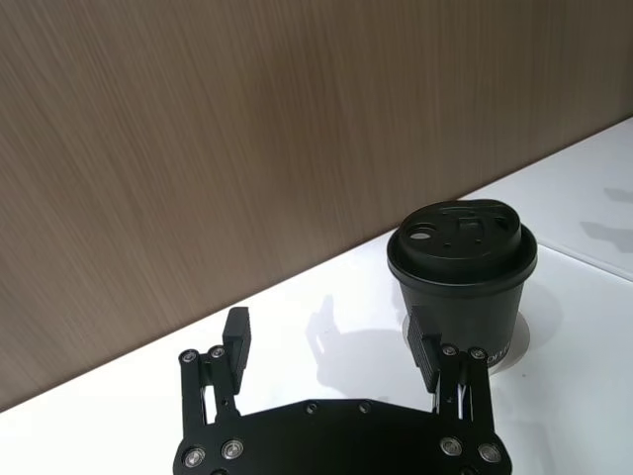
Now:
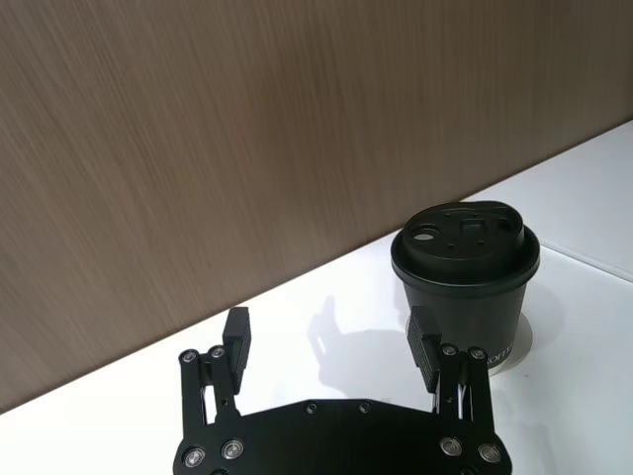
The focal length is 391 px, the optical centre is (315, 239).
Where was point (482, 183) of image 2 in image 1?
[479, 181]
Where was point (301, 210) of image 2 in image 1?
[297, 209]
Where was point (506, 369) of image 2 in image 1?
[505, 368]
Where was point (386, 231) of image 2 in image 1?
[382, 229]
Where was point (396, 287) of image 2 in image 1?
[393, 286]
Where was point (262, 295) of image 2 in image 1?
[259, 294]
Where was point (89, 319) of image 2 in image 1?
[84, 319]
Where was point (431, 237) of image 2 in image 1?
[428, 235]
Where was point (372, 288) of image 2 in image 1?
[369, 287]
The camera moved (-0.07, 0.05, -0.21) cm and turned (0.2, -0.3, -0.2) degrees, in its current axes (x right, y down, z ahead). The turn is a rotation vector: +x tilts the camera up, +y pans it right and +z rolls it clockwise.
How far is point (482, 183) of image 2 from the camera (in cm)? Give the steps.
Match in image 1: (479, 181)
Lens distortion: small
Corrected for the turn = (479, 181) rotated by (-0.2, 0.3, 0.2) degrees = (482, 183)
Shift in x = 482 - 482 = 0 px, too small to triangulate
Depth ~ 50.6 cm
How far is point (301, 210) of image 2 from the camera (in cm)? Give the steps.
Match in image 1: (297, 209)
Lens distortion: small
Corrected for the turn = (297, 209) rotated by (-0.2, 0.3, 0.2) degrees = (299, 210)
Shift in x = 299 - 301 = -2 px, too small to triangulate
Depth ~ 39.8 cm
